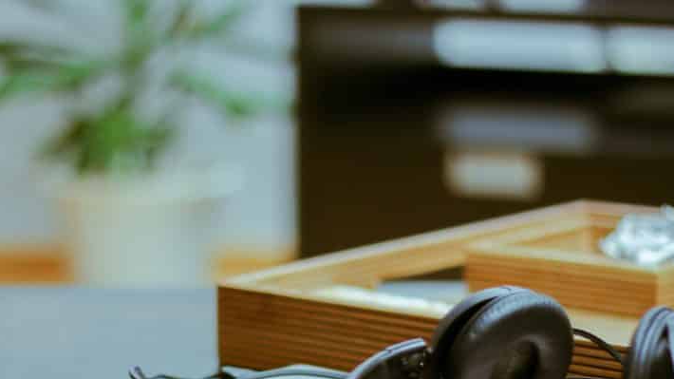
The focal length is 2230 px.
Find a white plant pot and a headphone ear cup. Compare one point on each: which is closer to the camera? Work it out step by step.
White plant pot: at (146, 227), depth ≈ 354.5 cm
Headphone ear cup: at (507, 361), depth ≈ 103.6 cm
Comparison: 103.6 < 354.5
Closer to the camera: headphone ear cup
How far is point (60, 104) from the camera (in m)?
3.924
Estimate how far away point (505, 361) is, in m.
1.035
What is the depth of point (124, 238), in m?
3.547
